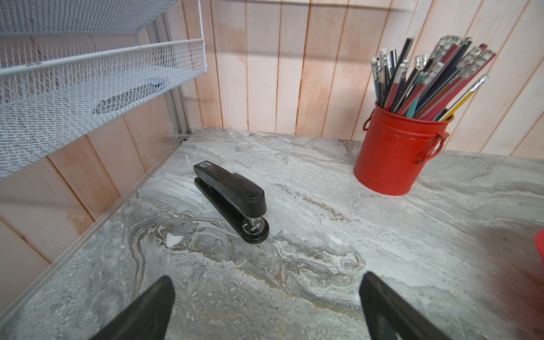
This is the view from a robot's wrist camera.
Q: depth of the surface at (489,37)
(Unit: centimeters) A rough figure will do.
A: 34 centimeters
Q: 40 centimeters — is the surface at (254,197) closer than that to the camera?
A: yes
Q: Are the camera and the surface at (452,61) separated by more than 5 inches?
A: yes
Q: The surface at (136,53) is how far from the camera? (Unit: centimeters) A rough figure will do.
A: 18 centimeters
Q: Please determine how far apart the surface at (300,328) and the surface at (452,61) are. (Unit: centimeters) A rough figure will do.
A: 30 centimeters
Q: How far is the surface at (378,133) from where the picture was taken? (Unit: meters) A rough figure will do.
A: 0.27 meters
